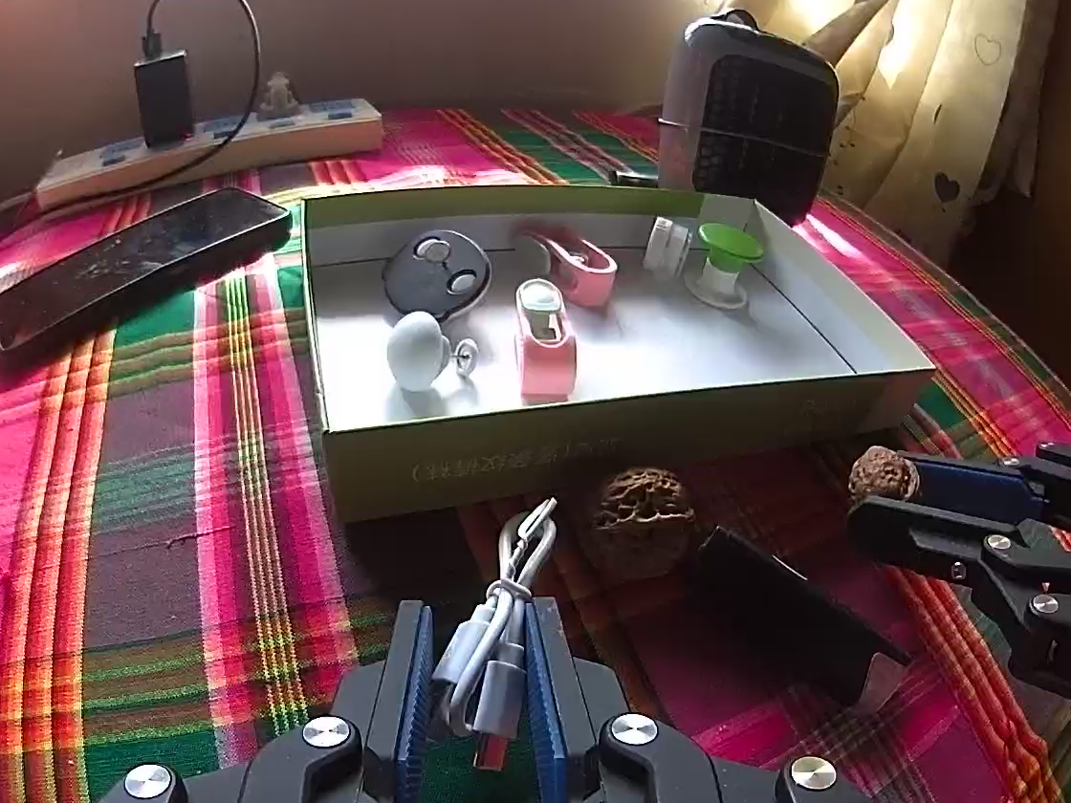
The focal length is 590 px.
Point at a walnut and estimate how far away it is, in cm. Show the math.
Location: (636, 523)
Edge pixels: (631, 468), (642, 577)
Apparent size = sqrt((642 - 631)^2 + (577 - 468)^2) = 110 px
Real size: about 2.8 cm
Distance from the camera = focal length * real size / apparent size = 590 * 2.8 / 110 = 15.0 cm
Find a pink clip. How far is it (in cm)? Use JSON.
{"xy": [582, 268], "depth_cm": 23.1}
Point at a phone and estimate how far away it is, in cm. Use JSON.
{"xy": [195, 242], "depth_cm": 24.9}
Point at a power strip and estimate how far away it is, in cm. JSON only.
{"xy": [322, 130], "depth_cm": 34.9}
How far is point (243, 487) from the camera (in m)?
0.168
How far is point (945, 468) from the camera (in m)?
0.143
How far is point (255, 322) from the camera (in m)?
0.222
